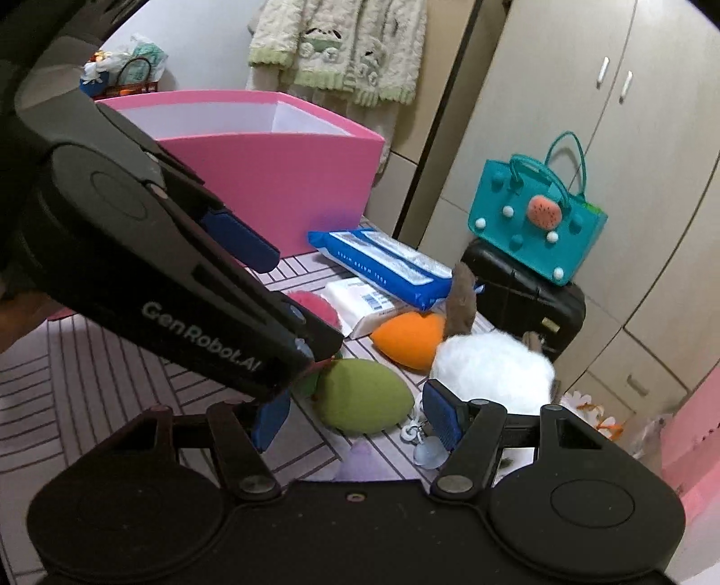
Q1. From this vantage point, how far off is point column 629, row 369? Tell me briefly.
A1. The z-distance from the camera to point column 629, row 369 is 73.2 centimetres.

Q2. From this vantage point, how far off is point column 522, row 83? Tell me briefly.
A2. The z-distance from the camera to point column 522, row 83 is 66.4 centimetres.

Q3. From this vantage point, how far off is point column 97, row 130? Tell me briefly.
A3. The z-distance from the camera to point column 97, row 130 is 7.1 centimetres.

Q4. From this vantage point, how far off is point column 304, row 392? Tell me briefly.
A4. The z-distance from the camera to point column 304, row 392 is 17.9 centimetres.

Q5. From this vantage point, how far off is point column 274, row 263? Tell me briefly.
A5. The z-distance from the camera to point column 274, row 263 is 19.0 centimetres.

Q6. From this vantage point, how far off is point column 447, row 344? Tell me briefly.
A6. The z-distance from the camera to point column 447, row 344 is 18.1 centimetres.

